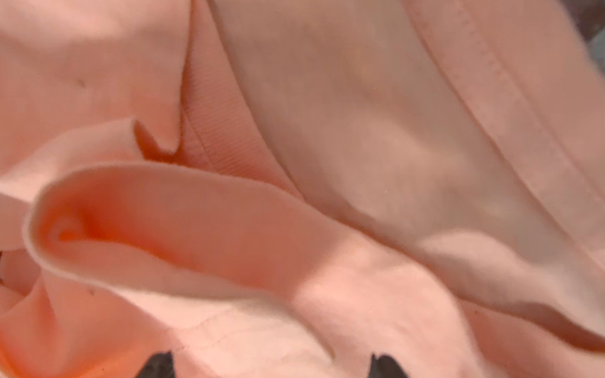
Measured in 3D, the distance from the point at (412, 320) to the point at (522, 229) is 1.4 inches.
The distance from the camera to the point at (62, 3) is 4.0 inches.
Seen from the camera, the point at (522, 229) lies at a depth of 4.3 inches.
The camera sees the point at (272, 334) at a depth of 4.7 inches.
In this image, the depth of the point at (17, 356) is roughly 4.9 inches.
